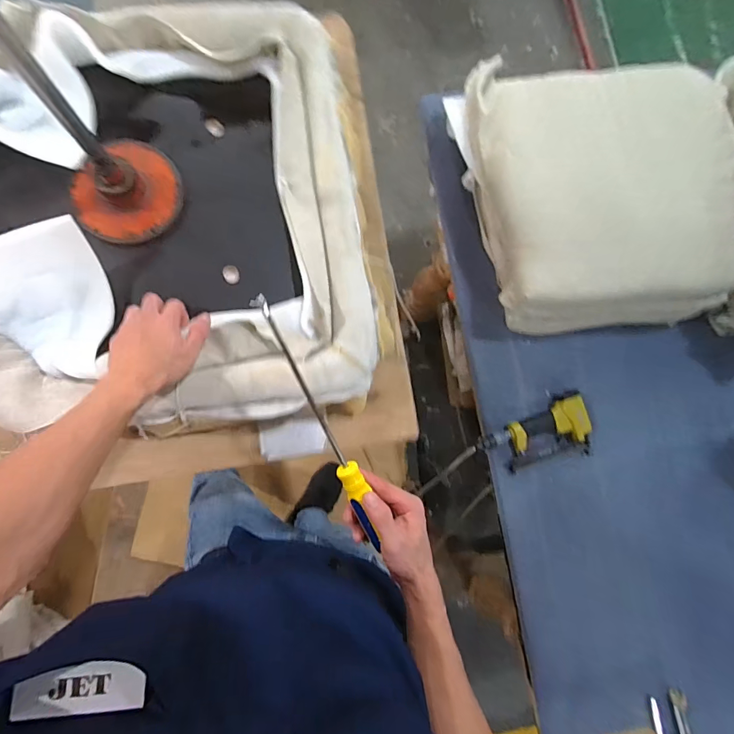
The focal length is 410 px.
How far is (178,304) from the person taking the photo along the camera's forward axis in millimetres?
506

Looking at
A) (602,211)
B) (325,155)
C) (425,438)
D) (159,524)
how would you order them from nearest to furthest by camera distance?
(325,155) → (602,211) → (159,524) → (425,438)

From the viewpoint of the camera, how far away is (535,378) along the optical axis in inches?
37.82

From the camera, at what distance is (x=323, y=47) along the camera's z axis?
0.603 meters

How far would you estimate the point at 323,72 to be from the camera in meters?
0.597

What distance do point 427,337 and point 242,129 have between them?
120.0 centimetres

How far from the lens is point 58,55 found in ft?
1.650

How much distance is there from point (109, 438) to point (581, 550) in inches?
37.93

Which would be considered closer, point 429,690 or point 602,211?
point 429,690

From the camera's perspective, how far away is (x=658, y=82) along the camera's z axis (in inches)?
35.87

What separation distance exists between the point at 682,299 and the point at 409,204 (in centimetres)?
135.0

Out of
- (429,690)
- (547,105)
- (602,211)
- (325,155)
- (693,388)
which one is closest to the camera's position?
(429,690)

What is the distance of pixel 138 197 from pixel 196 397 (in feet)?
0.886

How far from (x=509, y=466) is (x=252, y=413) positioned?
0.604 metres

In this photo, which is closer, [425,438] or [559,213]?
[559,213]

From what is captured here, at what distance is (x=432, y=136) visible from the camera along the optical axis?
3.299ft

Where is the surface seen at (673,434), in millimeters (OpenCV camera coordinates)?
(709, 158, 1001)

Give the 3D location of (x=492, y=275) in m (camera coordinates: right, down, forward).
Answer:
(0.284, -0.208, 0.967)

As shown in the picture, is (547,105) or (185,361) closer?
(185,361)

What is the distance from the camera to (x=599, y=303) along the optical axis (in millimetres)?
853

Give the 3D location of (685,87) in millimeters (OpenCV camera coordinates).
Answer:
(652, -576, 896)

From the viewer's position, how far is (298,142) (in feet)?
1.900

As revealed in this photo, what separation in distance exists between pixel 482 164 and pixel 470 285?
0.830 ft
